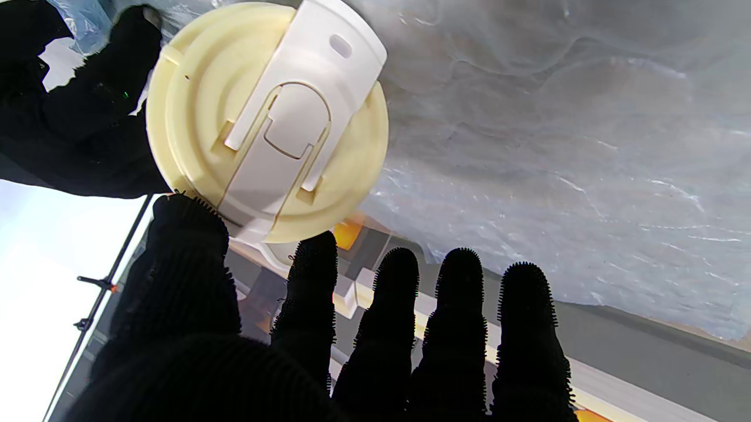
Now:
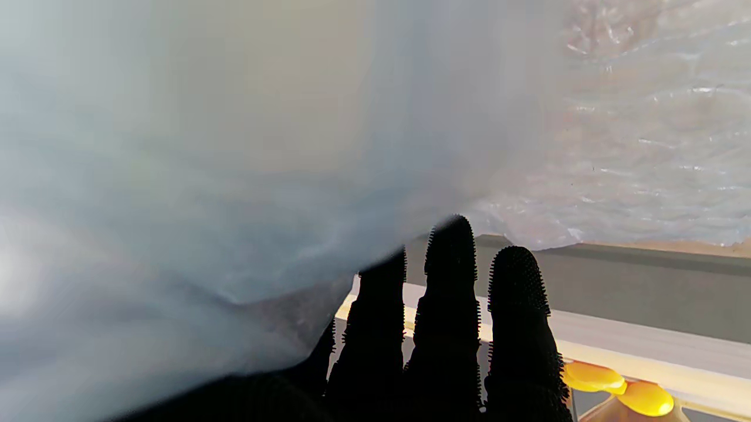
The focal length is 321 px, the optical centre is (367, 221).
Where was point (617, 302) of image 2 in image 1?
[639, 369]
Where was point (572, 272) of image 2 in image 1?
[603, 332]
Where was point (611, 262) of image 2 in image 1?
[642, 333]
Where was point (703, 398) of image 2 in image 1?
out of view
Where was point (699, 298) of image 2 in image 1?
[718, 384]
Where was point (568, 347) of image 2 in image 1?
[582, 397]
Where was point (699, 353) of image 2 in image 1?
out of view
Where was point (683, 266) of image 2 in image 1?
[710, 353]
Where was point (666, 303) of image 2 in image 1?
[685, 381]
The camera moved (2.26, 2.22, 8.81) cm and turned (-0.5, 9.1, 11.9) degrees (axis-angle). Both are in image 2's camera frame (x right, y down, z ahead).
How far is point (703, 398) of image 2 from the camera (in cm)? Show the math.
Match in image 1: out of view, so can't triangulate
Depth ≈ 28.8 cm
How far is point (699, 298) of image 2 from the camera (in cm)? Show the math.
Match in image 1: (718, 384)
Lens distortion: too large to triangulate
Depth ≈ 31.5 cm
